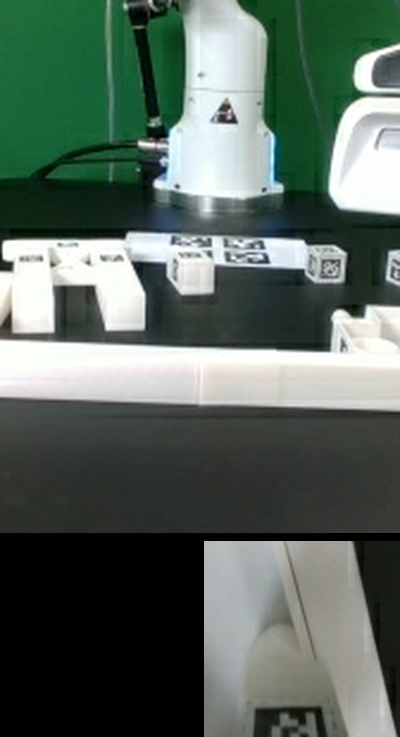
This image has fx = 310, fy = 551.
Nearer to camera: the black-and-white tag near x=293, y=734, or pixel x=357, y=691?
Answer: The black-and-white tag near x=293, y=734
Tell me how far it is between pixel x=290, y=568 and the black-and-white tag near x=293, y=734.
Answer: 0.043 m
What distance is there between pixel x=272, y=604 and pixel x=357, y=691?
Answer: 0.043 m
Quick one: pixel x=280, y=613 or pixel x=315, y=553, which is farther out from the camera?
Answer: Pixel x=280, y=613
distance from camera to pixel x=327, y=678?
Answer: 0.101 m
